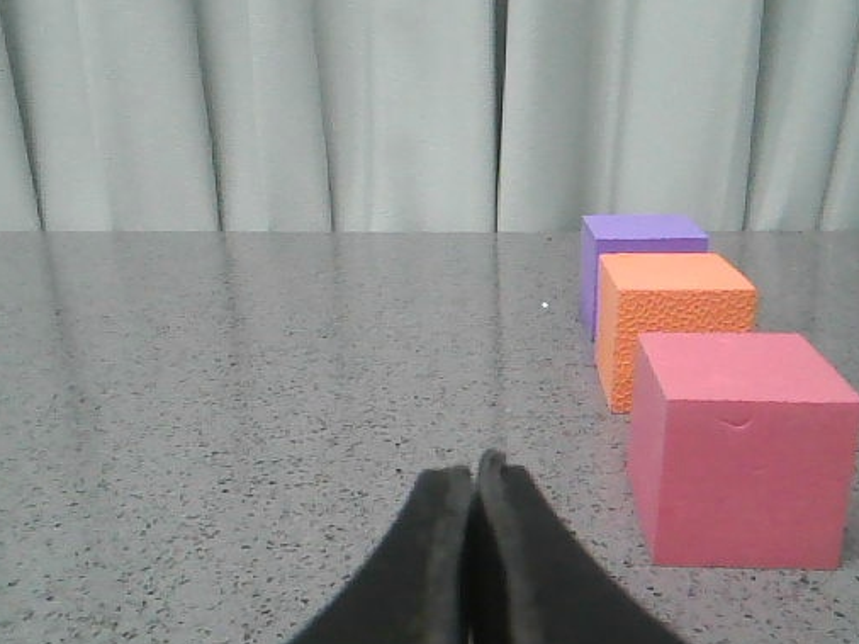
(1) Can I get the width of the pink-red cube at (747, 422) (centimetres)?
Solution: Maybe 7.7 centimetres.
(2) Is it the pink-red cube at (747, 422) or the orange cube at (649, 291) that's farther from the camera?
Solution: My answer is the orange cube.
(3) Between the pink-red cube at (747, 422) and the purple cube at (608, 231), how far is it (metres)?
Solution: ~0.226 metres
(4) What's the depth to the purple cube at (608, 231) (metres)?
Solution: The purple cube at (608, 231) sits about 0.464 metres away.
